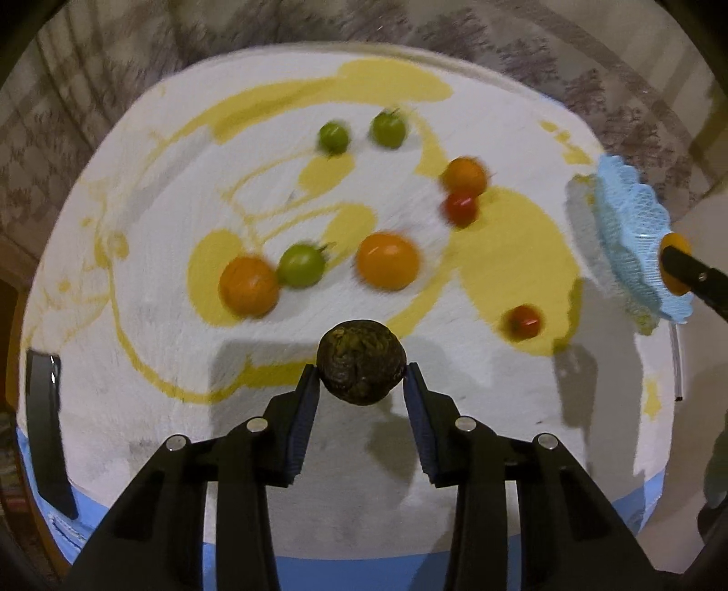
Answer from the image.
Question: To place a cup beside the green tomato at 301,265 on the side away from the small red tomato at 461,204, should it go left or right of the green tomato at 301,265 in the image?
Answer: left

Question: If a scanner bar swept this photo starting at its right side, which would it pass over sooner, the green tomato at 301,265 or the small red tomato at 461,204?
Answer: the small red tomato

